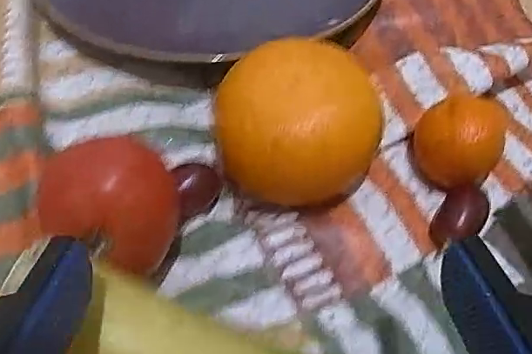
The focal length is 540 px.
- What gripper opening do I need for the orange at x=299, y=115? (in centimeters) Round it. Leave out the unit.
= 6
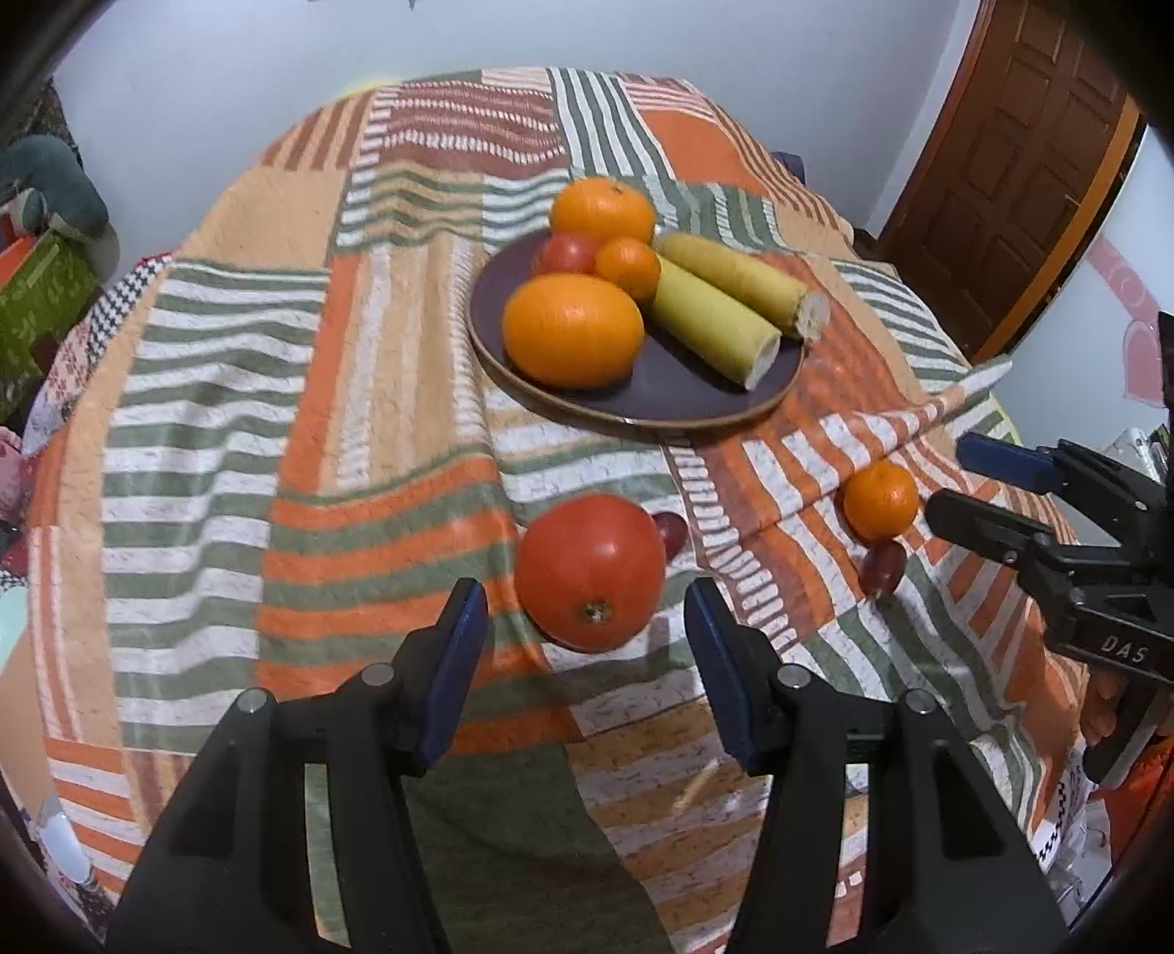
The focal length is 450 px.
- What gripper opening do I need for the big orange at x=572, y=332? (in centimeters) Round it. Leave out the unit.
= 6
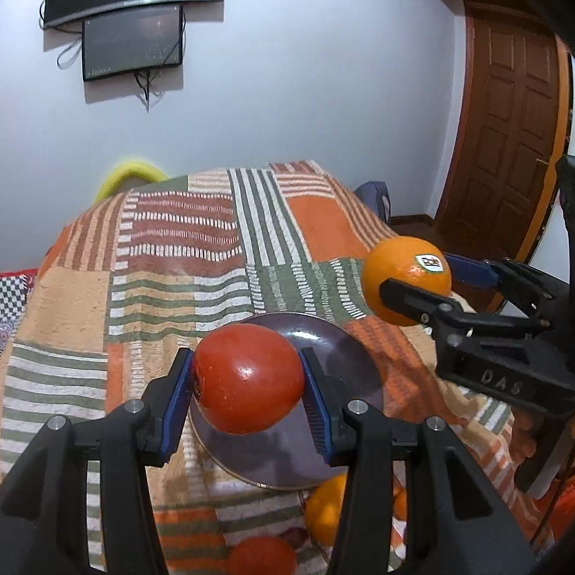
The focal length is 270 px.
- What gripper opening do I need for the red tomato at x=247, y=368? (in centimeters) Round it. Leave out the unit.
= 4
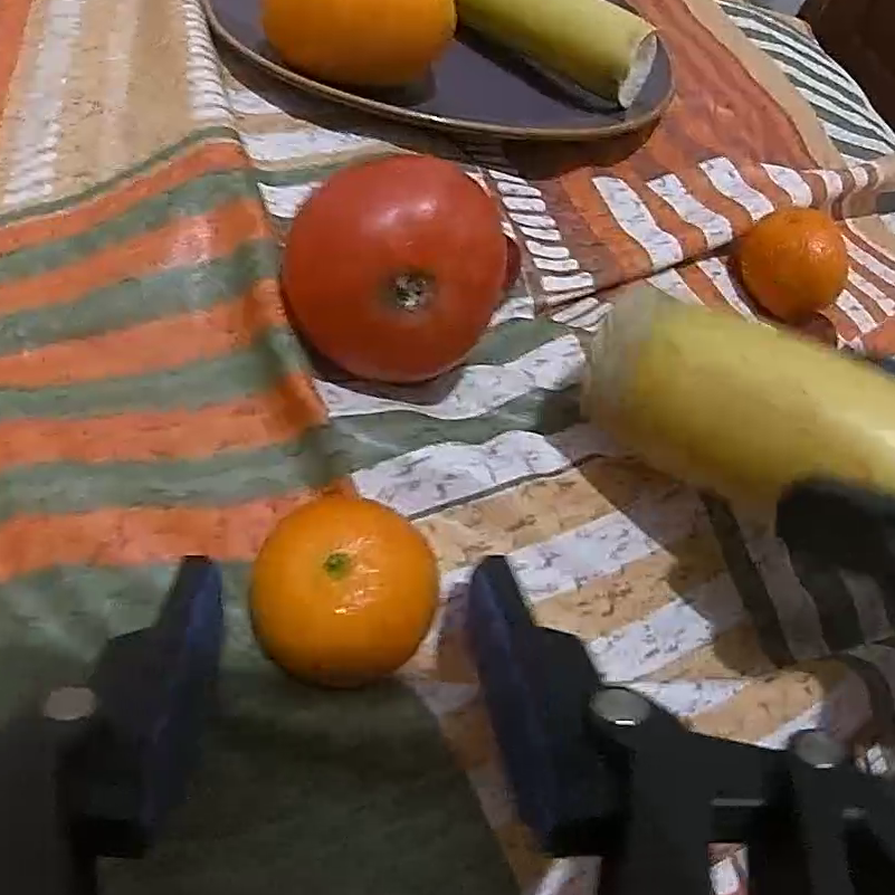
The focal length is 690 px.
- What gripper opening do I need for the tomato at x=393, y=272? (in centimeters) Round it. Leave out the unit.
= 4
